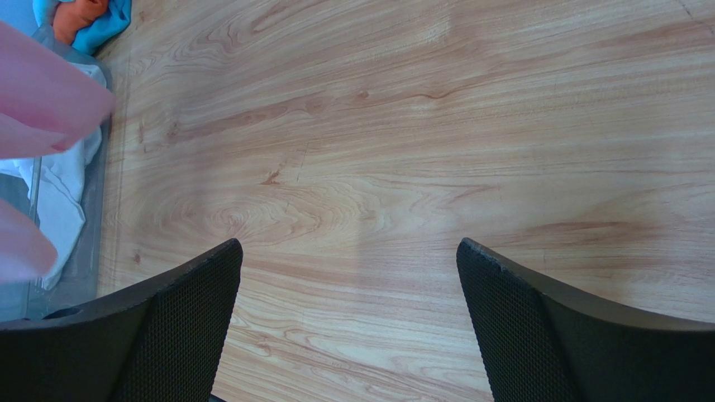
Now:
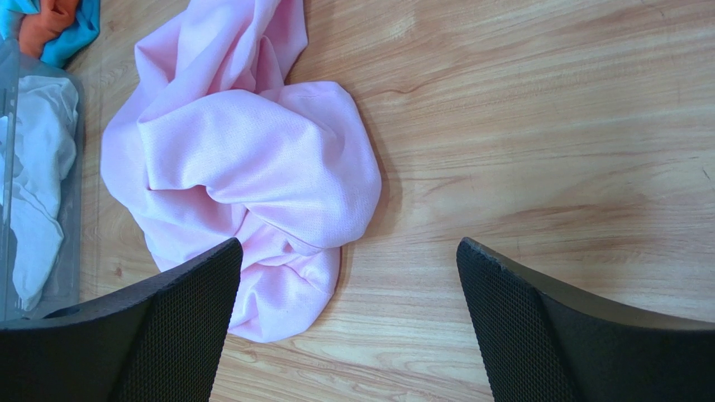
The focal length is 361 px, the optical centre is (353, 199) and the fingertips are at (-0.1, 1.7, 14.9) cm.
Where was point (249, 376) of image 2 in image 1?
[262, 369]
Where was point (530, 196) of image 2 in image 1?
[560, 209]
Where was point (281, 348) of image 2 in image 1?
[296, 344]
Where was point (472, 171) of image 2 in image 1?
[500, 180]
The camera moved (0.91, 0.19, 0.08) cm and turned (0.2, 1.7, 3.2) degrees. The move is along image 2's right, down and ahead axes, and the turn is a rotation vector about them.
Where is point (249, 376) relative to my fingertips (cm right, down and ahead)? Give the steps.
Match in image 1: (262, 369)
Lens distortion: small
Corrected for the turn = (262, 369) rotated by (-0.2, -1.7, -3.2) degrees = (260, 377)
Parallax in x = 260 − 249 = 11 px
Pixels from centre = 260 − 353 = -93 px
Depth = (focal length × move right − pixels from centre × move ahead) ÷ parallax = (361 × 0.91 − (-93) × 0.08) ÷ 11 = (328.51 − (-7.44)) ÷ 11 = 335.95 ÷ 11 = 30.5 cm
Right of the camera = (x − centre x) × depth ÷ focal length = (249 − 353) × 30.5 ÷ 361 = -8.8 cm
Down from the camera = (y − centre y) × depth ÷ focal length = (376 − 199) × 30.5 ÷ 361 = 15.0 cm
From the fingertips = (right, down, depth) − fingertips = (-8.8, 15.0, 30.5) − (-0.1, 1.7, 14.9) = (-8.7, 13.3, 15.6) cm
Between the fingers? no
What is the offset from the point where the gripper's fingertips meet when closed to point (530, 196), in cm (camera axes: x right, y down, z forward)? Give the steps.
Match in image 1: (560, 209)
Lens distortion: small
Corrected for the turn = (560, 209) rotated by (-0.2, -1.7, -3.2) degrees = (546, 199)
Parallax in x = 546 − 530 = 16 px
Pixels from centre = 546 − 353 = 193 px
Depth = (focal length × move right − pixels from centre × move ahead) ÷ parallax = (361 × 0.91 − 193 × 0.08) ÷ 16 = (328.51 − 15.44) ÷ 16 = 313.07 ÷ 16 = 19.6 cm
Right of the camera = (x − centre x) × depth ÷ focal length = (530 − 353) × 19.6 ÷ 361 = 9.6 cm
Down from the camera = (y − centre y) × depth ÷ focal length = (196 − 199) × 19.6 ÷ 361 = -0.2 cm
From the fingertips = (right, down, depth) − fingertips = (9.6, -0.2, 19.6) − (-0.1, 1.7, 14.9) = (9.7, -1.9, 4.7) cm
Between the fingers? no
